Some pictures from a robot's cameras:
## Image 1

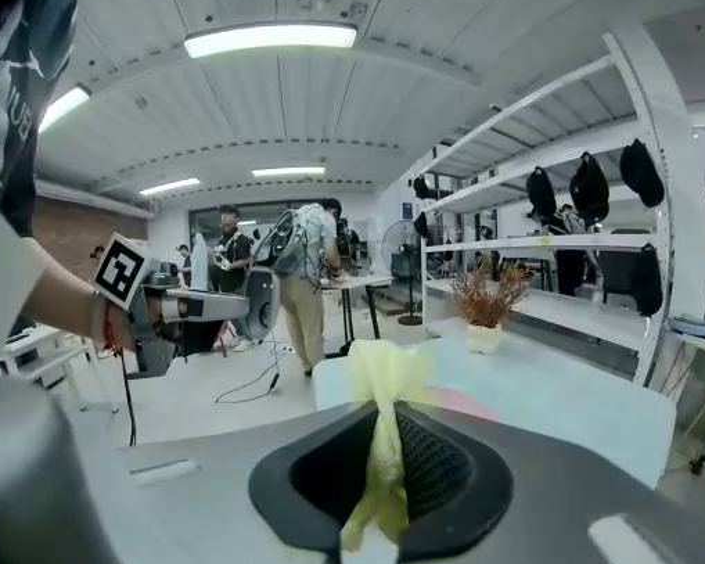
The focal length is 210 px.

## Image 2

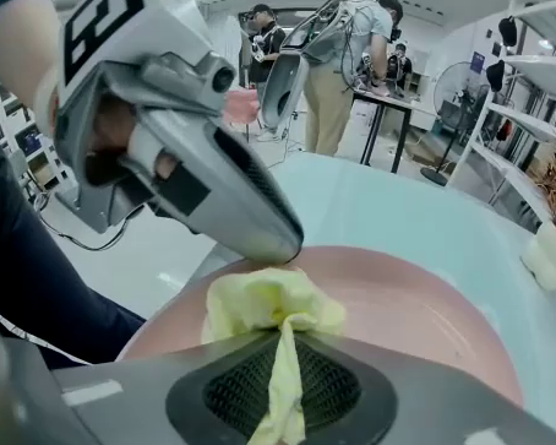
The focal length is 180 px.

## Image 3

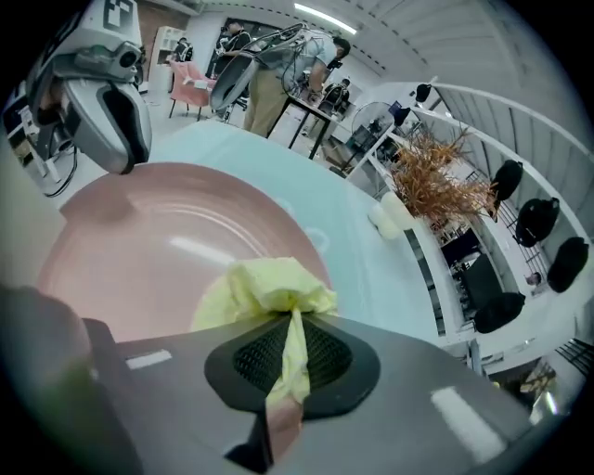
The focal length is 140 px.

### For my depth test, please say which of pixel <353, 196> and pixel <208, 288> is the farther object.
Pixel <353, 196>.

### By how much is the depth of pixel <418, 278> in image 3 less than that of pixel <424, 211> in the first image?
1.75 m.

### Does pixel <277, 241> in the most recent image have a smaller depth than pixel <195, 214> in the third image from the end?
Yes.

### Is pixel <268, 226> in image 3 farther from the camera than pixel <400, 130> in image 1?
No.

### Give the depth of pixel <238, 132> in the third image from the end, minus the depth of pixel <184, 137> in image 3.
2.28 m.

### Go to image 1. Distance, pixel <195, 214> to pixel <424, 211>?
5.53 m.

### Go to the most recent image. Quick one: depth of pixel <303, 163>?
0.29 m.

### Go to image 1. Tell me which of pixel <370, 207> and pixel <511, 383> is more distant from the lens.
Pixel <370, 207>.

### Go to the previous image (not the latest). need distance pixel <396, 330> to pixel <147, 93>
0.21 m.

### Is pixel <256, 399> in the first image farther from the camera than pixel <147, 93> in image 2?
Yes.

